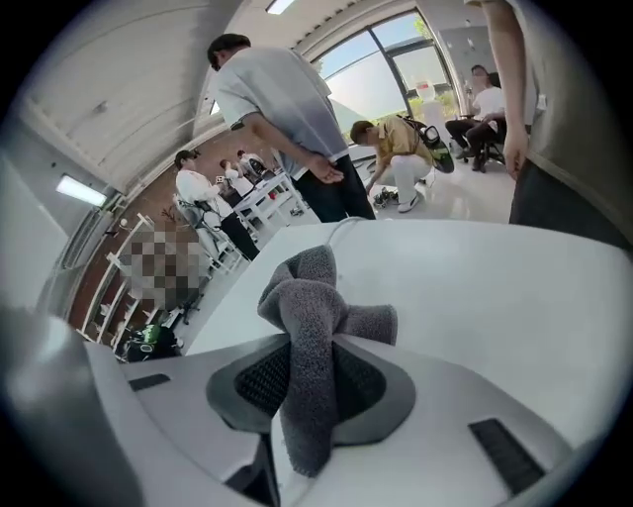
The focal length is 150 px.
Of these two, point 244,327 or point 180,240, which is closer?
point 244,327

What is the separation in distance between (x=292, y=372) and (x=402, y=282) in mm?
142

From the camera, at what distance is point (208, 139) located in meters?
2.472

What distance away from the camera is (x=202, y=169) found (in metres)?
2.653

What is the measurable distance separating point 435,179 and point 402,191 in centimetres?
75.6

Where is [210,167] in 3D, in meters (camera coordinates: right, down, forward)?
(-2.409, -2.160, 2.755)

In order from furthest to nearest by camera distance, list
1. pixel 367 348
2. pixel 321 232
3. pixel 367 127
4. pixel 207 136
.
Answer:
pixel 207 136
pixel 367 127
pixel 321 232
pixel 367 348

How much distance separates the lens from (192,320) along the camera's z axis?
215.0cm

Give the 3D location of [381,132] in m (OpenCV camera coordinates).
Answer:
(0.594, -1.124, 1.009)

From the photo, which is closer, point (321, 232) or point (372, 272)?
point (372, 272)

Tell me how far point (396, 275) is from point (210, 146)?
14.683 feet

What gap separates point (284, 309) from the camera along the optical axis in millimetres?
98

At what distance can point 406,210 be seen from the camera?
1.275 meters

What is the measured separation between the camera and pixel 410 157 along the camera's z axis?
1.006 metres

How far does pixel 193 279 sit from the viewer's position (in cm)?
268.5

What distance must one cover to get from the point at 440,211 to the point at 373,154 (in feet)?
7.801

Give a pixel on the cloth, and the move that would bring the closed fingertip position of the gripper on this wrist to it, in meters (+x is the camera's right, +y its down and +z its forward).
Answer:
(314,318), offset (0.007, -0.017, -0.017)

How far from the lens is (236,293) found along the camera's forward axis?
0.320 meters
